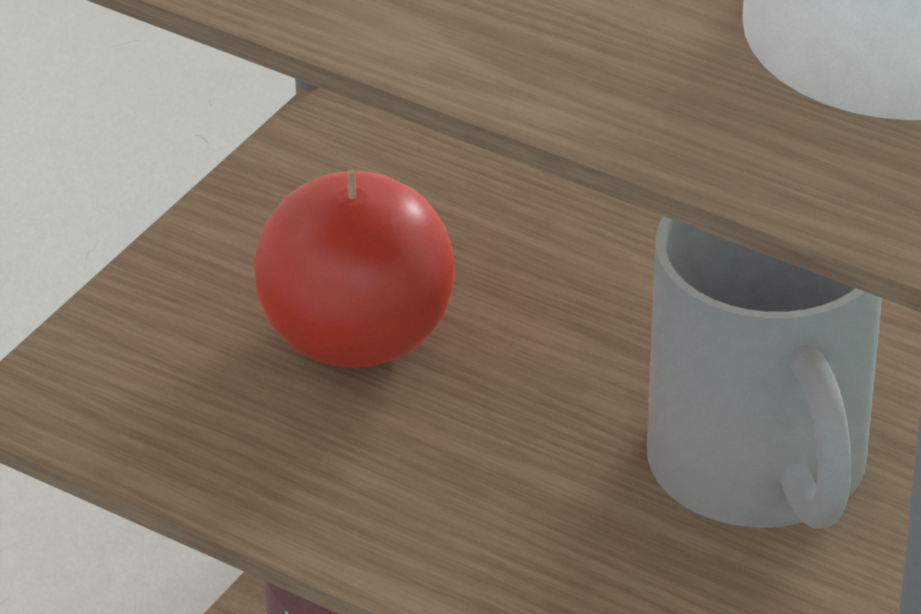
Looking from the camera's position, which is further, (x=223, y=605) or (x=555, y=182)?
(x=223, y=605)

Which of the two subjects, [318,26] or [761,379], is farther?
[761,379]

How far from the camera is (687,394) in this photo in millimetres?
1098

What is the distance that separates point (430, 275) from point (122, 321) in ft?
0.378

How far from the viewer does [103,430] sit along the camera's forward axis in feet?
3.793

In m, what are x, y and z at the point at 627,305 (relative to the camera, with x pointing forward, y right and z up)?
(1.203, 0.056, 0.000)

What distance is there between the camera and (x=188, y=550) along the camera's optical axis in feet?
4.635

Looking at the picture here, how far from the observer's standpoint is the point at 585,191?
1251 mm

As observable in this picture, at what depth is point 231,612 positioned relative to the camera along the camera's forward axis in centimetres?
137.6

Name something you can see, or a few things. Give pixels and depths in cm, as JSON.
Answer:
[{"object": "mug", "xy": [756, 382], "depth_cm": 108.2}]

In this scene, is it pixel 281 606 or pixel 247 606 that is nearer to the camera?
pixel 281 606

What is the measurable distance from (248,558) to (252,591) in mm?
277

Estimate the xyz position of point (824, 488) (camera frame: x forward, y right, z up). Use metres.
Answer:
(1.063, 0.108, -0.054)

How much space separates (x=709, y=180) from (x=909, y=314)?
0.286 meters

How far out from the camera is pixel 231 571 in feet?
4.605

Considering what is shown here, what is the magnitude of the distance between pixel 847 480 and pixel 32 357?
28.6cm

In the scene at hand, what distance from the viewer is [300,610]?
1.219m

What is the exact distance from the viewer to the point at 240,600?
1.381 m
